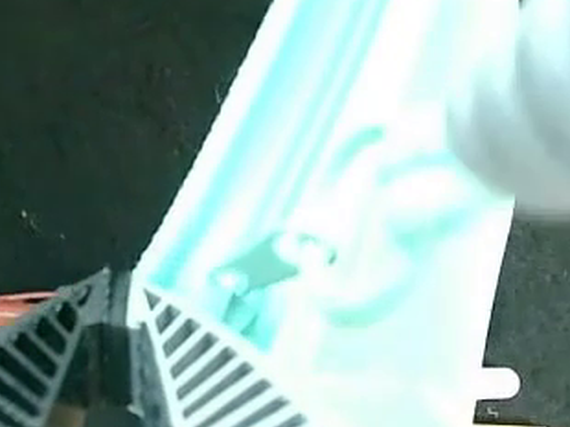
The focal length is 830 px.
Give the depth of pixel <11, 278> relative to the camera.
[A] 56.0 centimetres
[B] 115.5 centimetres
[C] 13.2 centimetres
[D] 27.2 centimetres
[D] 27.2 centimetres
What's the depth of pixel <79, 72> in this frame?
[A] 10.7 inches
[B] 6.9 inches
[A] 10.7 inches
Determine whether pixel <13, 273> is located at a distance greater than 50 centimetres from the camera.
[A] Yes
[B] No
[B] No
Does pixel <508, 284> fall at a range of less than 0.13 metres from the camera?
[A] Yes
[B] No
[B] No
